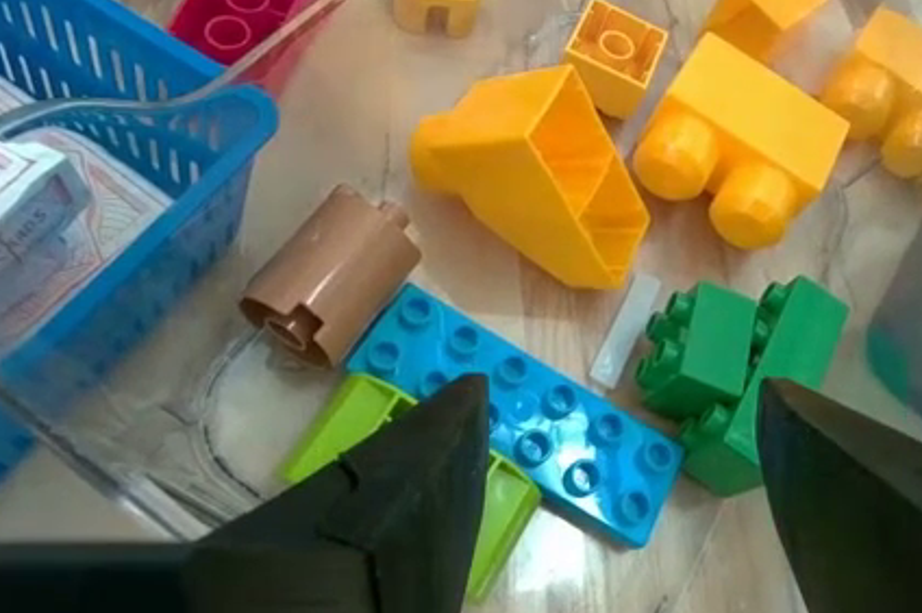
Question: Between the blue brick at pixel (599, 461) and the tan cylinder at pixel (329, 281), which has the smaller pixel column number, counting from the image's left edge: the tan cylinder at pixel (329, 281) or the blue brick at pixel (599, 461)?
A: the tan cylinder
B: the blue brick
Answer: A

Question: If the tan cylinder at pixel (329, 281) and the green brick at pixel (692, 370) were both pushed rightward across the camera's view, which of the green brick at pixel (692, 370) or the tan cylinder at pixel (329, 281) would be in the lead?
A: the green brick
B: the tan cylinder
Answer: A

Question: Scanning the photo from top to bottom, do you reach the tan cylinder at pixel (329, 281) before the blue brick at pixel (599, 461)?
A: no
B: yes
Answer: B

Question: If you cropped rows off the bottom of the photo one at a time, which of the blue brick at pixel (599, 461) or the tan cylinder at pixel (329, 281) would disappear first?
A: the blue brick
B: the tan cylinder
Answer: A

